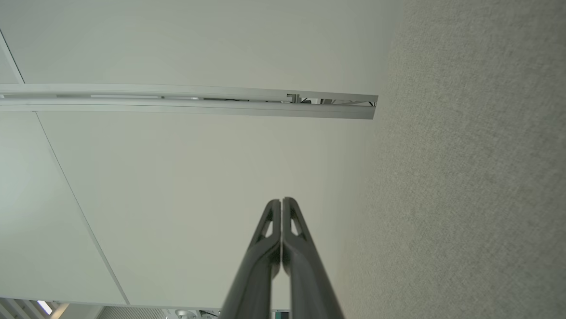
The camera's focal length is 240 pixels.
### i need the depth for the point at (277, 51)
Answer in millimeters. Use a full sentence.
The point at (277, 51) is at a depth of 547 mm.

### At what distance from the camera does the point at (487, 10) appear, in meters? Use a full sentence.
Along the camera's viewing axis, the point at (487, 10) is 0.177 m out.

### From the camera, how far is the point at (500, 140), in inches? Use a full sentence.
The point at (500, 140) appears at a camera distance of 6.1 in.

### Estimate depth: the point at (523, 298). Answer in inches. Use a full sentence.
Seen from the camera, the point at (523, 298) lies at a depth of 4.8 in.

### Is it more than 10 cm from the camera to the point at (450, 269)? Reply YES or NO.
YES

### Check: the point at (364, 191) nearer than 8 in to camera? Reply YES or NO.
NO

